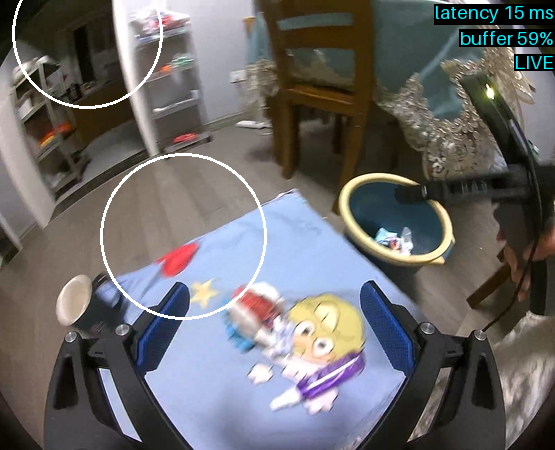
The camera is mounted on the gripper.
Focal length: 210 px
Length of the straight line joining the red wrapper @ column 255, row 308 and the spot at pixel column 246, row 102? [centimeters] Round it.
84 cm
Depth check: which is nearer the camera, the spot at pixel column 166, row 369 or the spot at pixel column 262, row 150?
the spot at pixel column 166, row 369
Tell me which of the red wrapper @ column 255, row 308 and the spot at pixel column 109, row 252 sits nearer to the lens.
the red wrapper @ column 255, row 308
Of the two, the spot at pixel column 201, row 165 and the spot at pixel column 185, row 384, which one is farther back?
the spot at pixel column 201, row 165
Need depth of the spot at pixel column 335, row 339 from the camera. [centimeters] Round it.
26 cm
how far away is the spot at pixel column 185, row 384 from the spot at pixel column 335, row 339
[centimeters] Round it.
23 cm
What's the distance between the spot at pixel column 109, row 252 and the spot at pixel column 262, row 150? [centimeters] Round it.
95 cm
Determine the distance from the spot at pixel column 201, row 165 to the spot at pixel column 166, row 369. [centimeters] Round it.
107 cm
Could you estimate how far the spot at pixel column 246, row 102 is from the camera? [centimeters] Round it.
80 cm
